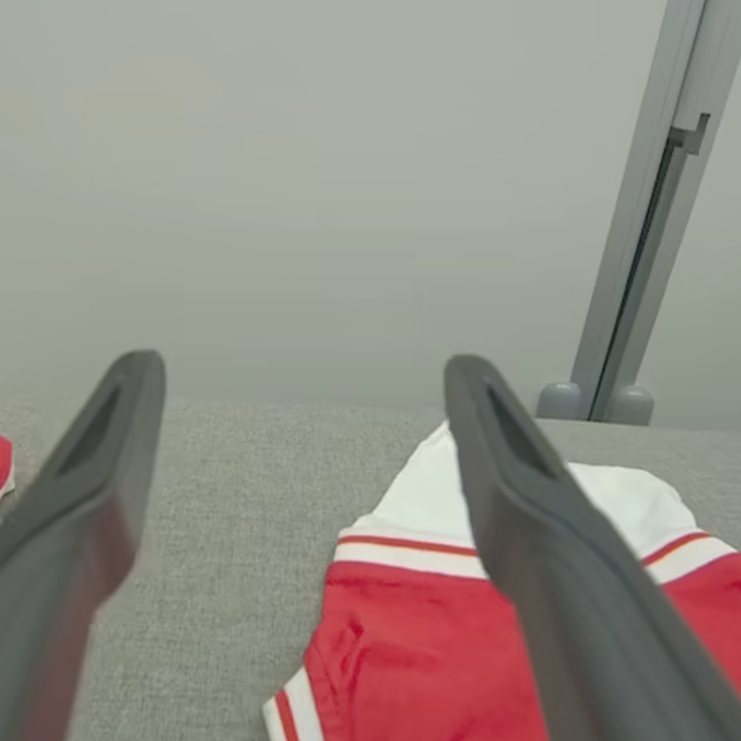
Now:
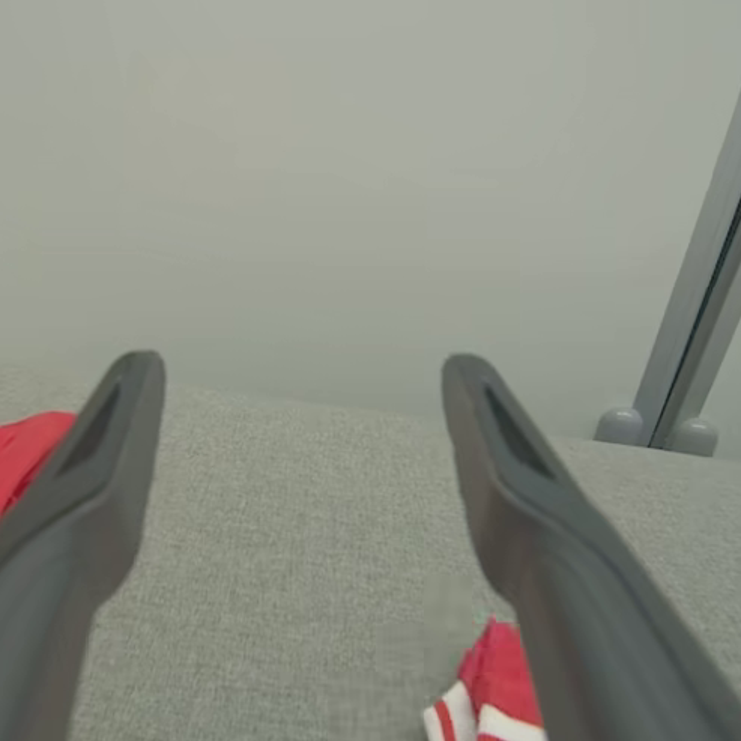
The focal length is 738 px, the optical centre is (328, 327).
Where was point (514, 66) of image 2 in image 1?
[431, 53]
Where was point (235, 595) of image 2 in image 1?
[163, 603]
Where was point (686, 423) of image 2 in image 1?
[622, 391]
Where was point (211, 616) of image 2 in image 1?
[138, 627]
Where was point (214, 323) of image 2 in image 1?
[153, 327]
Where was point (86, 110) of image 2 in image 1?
[4, 119]
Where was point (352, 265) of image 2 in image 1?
[287, 259]
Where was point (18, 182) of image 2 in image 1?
out of view
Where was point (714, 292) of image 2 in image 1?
[641, 263]
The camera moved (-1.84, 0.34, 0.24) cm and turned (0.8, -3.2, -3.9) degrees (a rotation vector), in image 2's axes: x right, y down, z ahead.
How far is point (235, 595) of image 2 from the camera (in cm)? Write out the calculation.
Match in image 1: (163, 603)
Lens distortion: small
Without the rotation = (163, 603) rotated by (-0.8, 3.2, 3.9) degrees = (186, 601)
Shift in x = 186 - 235 = -49 px
Pixels from centre = 186 - 328 = -142 px
Depth = (focal length × move right - pixels from centre × move ahead) / shift = (738 × (-1.84) - (-142) × 0.24) / (-49) = (-1357.92 - (-34.08)) / (-49) = -1323.84 / (-49) = 27.0 cm
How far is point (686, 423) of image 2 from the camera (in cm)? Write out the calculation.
Match in image 1: (622, 391)
Lens distortion: small
Without the rotation = (622, 391) rotated by (-0.8, 3.2, 3.9) degrees = (666, 425)
Shift in x = 666 - 686 = -20 px
Pixels from centre = 666 - 328 = 338 px
Depth = (focal length × move right - pixels from centre × move ahead) / shift = (738 × (-1.84) - 338 × 0.24) / (-20) = (-1357.92 - 81.12) / (-20) = -1439.04 / (-20) = 72.0 cm
